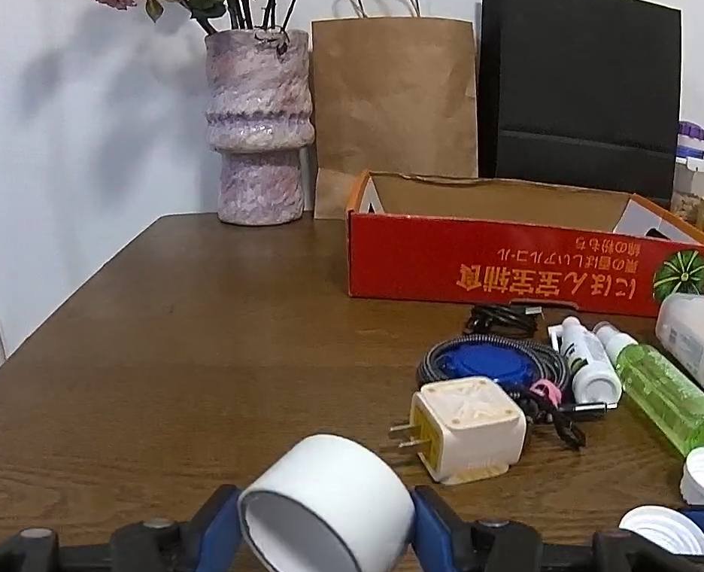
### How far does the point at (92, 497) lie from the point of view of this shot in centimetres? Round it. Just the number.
23

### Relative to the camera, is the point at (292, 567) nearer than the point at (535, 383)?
Yes.

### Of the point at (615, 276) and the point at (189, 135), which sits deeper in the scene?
point at (189, 135)

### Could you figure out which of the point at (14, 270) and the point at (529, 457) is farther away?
point at (14, 270)

